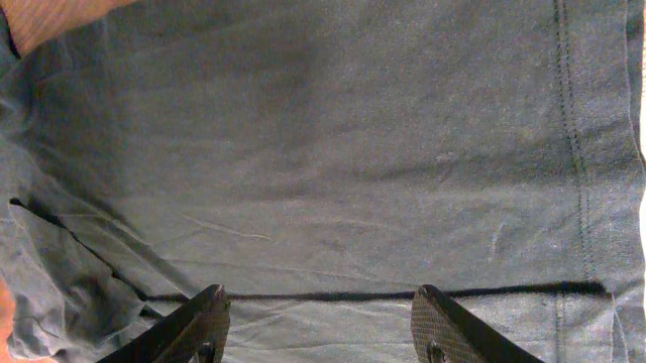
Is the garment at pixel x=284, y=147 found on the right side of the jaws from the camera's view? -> no
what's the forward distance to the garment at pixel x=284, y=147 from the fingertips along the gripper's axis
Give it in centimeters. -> 13.8 centimeters
